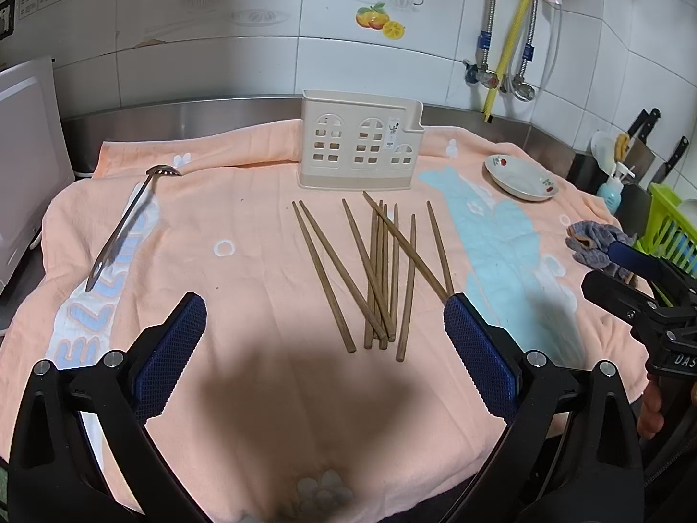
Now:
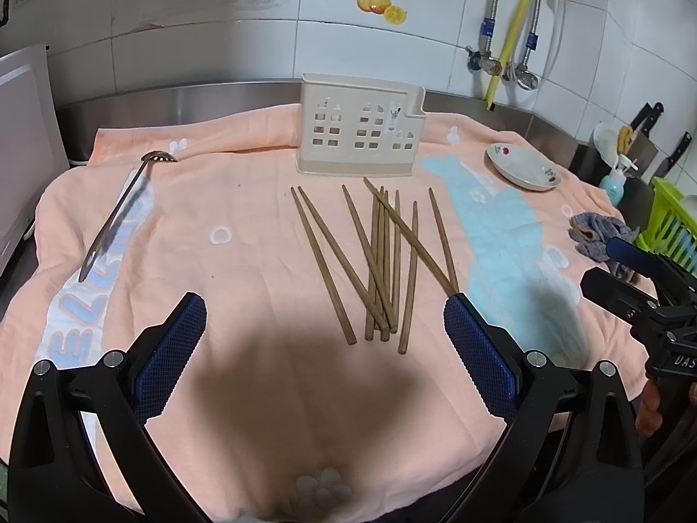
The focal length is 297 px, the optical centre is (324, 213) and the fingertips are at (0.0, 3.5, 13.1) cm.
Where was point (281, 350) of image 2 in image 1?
[283, 359]
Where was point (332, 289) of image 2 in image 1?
[332, 299]
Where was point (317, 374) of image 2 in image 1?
[318, 381]
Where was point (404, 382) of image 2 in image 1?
[402, 388]
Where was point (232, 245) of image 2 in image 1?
[235, 258]
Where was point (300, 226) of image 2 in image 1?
[301, 239]
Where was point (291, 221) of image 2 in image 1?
[292, 234]
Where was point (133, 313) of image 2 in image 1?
[139, 323]
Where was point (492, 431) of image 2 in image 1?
[490, 435]
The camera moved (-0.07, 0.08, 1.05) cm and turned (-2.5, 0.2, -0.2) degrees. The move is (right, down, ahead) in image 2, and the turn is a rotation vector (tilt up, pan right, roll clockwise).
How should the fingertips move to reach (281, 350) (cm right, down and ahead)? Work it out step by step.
Same point in image 1: (283, 359)
Lens distortion: too large to triangulate
Estimated depth ≈ 22.2 cm
Right of the camera ≈ -3.6 cm
Down from the camera ≈ 11.2 cm
Offset = (right, down, depth) - fingertips = (-3.6, 11.2, 22.2) - (0.0, 3.5, 13.1) = (-3.6, 7.7, 9.1) cm
Between the fingers? no
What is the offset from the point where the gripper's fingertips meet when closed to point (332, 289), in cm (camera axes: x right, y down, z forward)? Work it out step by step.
Same point in image 1: (332, 299)
Lens distortion: small
Without the rotation = (332, 299) rotated by (2.5, -0.2, 0.2) degrees = (331, 285)
Shift in y = 285 - 289 = -4 px, too small to triangulate
Estimated depth ≈ 27.7 cm
Right of the camera ≈ 0.7 cm
Down from the camera ≈ 7.3 cm
Offset = (right, down, depth) - fingertips = (0.7, 7.3, 27.7) - (0.0, 3.5, 13.1) = (0.7, 3.8, 14.6) cm
Between the fingers? no
